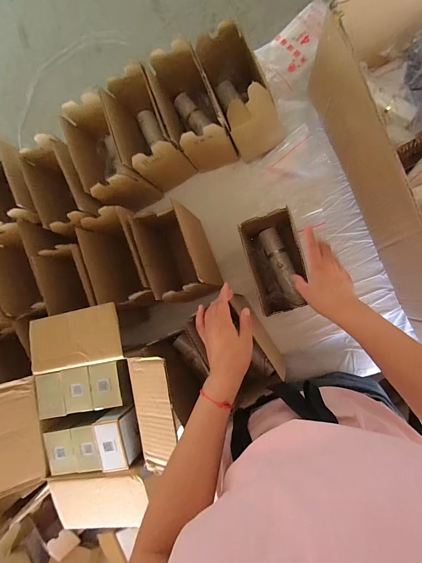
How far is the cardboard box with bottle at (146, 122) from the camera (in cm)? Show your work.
Edge pixels: (114, 78), (172, 189)
Actual size ≈ 27.7 cm
Apparent size = √((172 - 114)² + (189 - 78)²) = 125 px
Focal length ≈ 280 px
Depth = focal length × actual size / apparent size = 280 × 27.7 / 125 = 62.0 cm
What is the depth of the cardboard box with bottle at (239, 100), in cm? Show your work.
Edge pixels: (216, 30), (269, 152)
Actual size ≈ 27.7 cm
Apparent size = √((269 - 216)² + (152 - 30)²) = 133 px
Depth = focal length × actual size / apparent size = 280 × 27.7 / 133 = 58.3 cm
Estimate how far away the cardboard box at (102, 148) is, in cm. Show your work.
Edge pixels: (67, 102), (137, 211)
Actual size ≈ 29.4 cm
Apparent size = √((137 - 67)² + (211 - 102)²) = 130 px
Depth = focal length × actual size / apparent size = 280 × 29.4 / 130 = 63.3 cm
